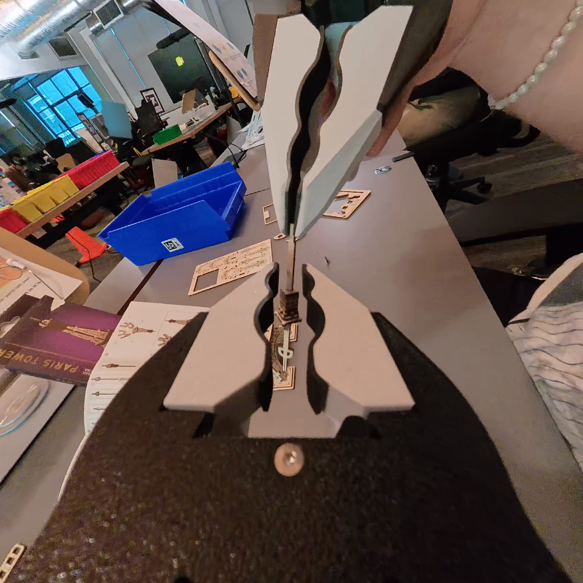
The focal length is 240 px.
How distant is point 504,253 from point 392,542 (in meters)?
1.508

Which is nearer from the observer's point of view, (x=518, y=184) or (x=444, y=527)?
(x=444, y=527)

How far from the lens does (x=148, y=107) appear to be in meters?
3.441

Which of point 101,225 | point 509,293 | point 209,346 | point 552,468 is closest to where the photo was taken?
point 209,346

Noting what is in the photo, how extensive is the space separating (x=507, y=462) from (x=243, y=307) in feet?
0.713

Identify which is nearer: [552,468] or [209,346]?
[209,346]

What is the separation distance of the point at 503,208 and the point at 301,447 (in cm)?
48.5

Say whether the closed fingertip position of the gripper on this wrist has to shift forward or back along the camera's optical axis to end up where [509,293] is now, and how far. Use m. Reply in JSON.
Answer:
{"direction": "forward", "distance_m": 0.163}

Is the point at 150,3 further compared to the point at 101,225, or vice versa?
the point at 101,225

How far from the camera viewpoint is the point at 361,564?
38mm

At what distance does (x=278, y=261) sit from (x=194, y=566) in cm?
40.3

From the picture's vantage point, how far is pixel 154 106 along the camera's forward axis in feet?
12.352

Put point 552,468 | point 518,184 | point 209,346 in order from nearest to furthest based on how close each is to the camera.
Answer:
point 209,346, point 552,468, point 518,184

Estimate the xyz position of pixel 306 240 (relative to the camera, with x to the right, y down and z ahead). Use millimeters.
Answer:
(27, -92, 442)

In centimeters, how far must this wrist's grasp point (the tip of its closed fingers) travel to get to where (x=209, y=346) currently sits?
8.3

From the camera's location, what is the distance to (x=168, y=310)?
352mm

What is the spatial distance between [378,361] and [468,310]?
238 millimetres

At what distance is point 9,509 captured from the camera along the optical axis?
0.271 metres

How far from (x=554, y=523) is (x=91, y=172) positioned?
243.7 cm

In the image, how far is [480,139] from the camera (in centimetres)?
98.0

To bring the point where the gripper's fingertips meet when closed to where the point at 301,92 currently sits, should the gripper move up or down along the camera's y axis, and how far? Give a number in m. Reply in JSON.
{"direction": "up", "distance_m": 0.081}

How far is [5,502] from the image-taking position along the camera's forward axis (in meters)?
0.279

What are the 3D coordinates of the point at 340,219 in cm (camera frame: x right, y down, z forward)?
(9.0, -13.2, 45.1)

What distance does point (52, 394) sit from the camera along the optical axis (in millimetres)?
375

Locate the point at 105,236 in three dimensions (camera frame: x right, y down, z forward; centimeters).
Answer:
(-41.9, -12.4, 55.2)

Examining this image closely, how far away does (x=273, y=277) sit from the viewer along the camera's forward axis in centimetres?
12.1

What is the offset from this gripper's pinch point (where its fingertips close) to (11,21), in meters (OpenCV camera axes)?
(-4.911, -4.710, 4.131)
